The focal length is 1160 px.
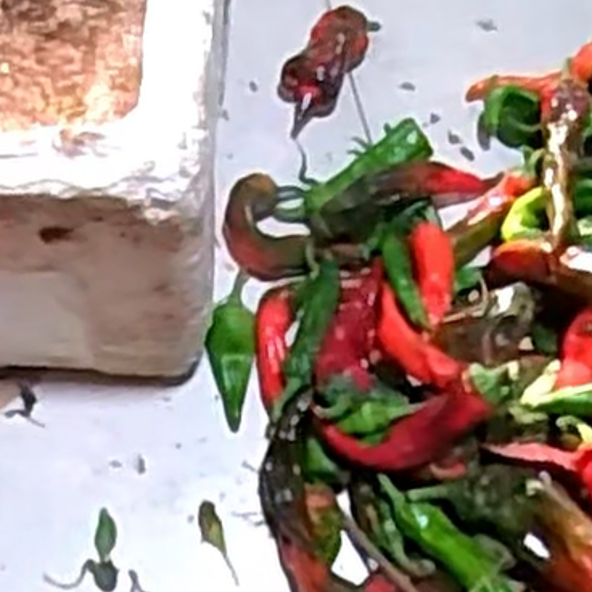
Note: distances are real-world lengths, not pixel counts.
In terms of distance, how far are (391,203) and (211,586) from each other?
0.763 ft

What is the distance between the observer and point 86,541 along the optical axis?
637mm

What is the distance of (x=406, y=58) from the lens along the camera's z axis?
776mm

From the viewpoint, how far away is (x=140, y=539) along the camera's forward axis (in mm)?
639

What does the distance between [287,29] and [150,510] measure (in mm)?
324

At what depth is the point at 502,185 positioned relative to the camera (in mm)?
721

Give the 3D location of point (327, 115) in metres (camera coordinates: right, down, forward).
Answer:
(0.020, -0.116, 0.738)

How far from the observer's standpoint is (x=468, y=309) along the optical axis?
2.230 ft

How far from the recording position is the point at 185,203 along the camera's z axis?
1.510 feet

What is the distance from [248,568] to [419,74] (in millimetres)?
338

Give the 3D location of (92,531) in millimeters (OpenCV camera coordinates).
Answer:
(-110, 126, 639)

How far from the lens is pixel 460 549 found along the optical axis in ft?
1.959

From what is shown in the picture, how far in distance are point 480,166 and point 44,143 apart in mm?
365

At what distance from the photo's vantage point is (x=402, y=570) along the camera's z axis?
0.613 m

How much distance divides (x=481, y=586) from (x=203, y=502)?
0.157 meters

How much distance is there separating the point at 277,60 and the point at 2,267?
31.2 cm

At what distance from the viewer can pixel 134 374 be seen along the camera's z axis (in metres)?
0.660

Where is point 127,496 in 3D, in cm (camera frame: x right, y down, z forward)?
(-9.2, 10.8, 64.6)
